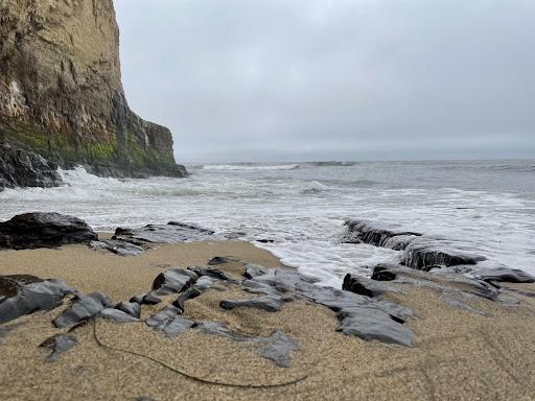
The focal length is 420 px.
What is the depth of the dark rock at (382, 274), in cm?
417.6
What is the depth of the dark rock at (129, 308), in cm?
249.0
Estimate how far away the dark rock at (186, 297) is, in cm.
287.5
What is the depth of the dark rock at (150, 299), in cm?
272.1
